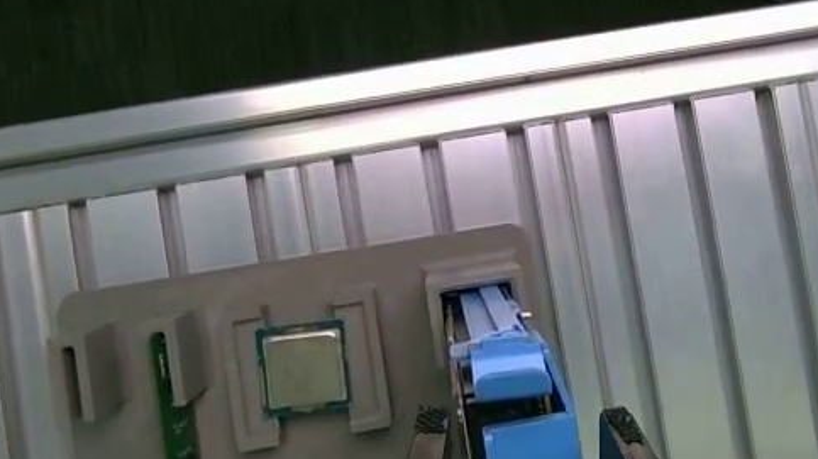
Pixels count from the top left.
depth of the small square chip - 275 mm.
depth of the green memory stick - 268 mm.
the small square chip grasp width - 35 mm.
